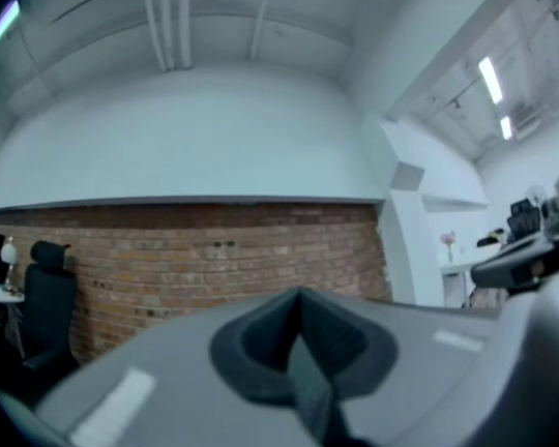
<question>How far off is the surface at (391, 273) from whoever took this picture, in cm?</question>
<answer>Roughly 94.1 cm</answer>
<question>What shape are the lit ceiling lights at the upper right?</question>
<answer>They are long, narrow rectangles.</answer>
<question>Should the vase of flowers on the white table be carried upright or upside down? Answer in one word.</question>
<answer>Upright</answer>
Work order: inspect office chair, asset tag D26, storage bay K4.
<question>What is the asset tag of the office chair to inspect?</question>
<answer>The asset tag is D26.</answer>
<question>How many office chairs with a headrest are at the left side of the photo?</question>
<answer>There is one office chair with a headrest on the left.</answer>
